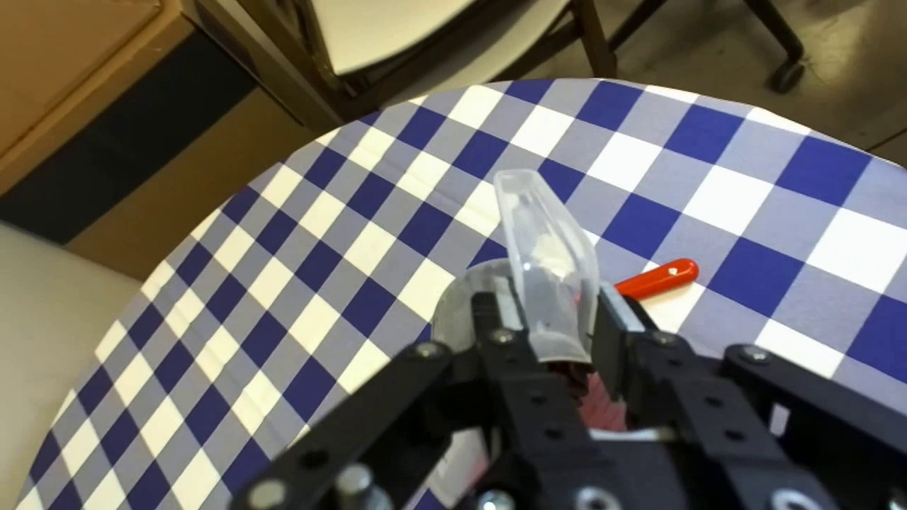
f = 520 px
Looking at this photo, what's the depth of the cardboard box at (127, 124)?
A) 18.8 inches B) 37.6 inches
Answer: B)
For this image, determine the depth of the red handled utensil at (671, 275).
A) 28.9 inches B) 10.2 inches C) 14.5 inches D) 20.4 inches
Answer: C)
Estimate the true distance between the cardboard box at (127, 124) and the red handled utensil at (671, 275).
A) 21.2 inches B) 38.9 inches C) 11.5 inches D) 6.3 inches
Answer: B)
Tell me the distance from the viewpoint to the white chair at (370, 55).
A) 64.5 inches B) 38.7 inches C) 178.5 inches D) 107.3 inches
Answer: B)
